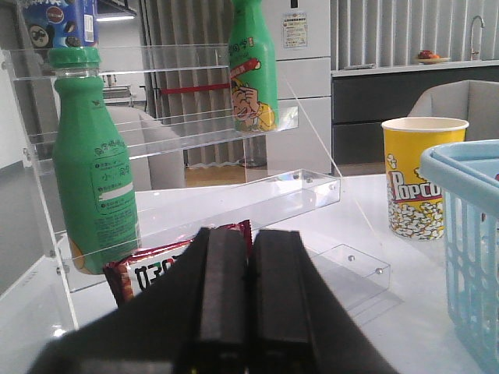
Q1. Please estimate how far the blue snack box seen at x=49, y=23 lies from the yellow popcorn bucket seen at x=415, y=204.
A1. 540 millimeters

